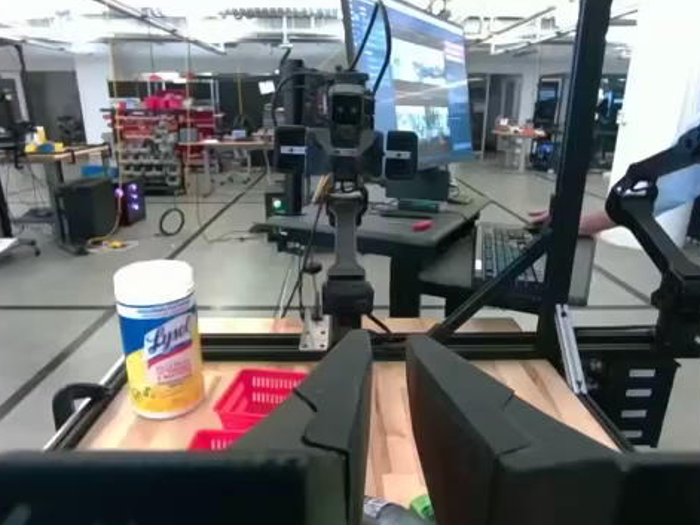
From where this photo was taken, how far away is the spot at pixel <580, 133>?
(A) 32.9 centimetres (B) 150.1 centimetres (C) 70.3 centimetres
C
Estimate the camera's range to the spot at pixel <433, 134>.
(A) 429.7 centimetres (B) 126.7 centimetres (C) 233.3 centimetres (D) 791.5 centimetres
B
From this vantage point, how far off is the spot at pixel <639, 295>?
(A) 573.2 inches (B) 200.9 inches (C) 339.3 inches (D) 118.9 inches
D
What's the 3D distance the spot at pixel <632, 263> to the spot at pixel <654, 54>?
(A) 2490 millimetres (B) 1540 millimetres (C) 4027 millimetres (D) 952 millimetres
B
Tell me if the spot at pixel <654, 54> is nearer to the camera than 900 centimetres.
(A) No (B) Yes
B
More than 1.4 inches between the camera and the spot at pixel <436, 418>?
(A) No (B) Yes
B
